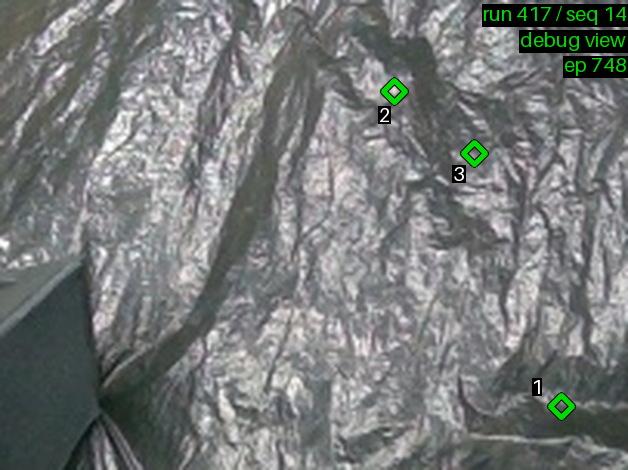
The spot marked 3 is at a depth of 12.4 cm.
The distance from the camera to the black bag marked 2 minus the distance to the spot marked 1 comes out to 2.6 cm.
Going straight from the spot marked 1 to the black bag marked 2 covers 6.6 cm.
